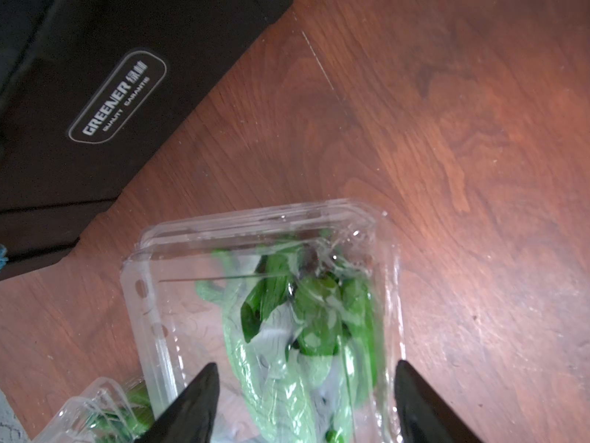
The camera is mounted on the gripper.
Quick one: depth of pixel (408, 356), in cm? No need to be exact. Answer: 16 cm
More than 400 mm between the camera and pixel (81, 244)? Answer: no
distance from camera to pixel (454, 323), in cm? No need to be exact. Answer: 14 cm
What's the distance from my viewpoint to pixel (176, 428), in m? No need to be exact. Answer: 0.06 m
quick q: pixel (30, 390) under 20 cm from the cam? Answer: no
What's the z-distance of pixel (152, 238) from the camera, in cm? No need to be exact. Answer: 21 cm
